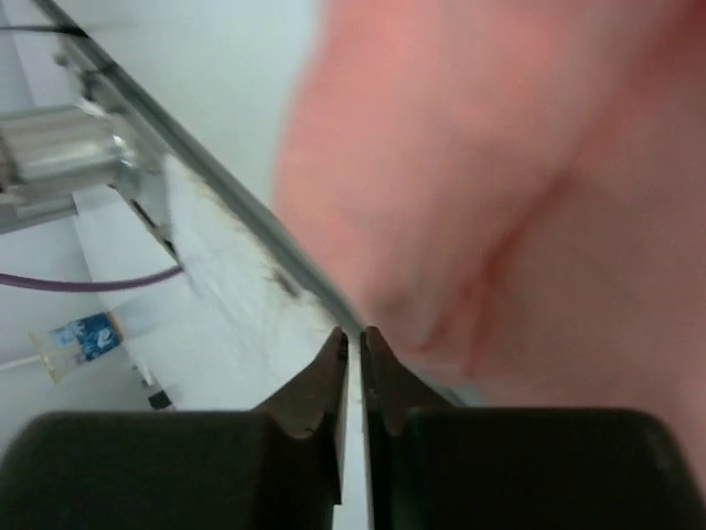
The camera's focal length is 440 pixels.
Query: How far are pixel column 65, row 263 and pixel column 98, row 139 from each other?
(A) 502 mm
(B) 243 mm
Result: (A) 502 mm
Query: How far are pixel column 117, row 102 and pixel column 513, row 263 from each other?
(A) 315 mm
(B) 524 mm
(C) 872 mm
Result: (A) 315 mm
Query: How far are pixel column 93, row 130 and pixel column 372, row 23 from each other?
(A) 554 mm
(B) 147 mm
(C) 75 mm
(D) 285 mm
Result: (D) 285 mm
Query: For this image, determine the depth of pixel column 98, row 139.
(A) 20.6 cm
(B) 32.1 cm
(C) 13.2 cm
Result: (B) 32.1 cm
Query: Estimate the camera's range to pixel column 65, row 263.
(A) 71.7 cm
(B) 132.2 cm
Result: (A) 71.7 cm
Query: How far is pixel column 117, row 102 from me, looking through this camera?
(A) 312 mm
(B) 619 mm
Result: (A) 312 mm
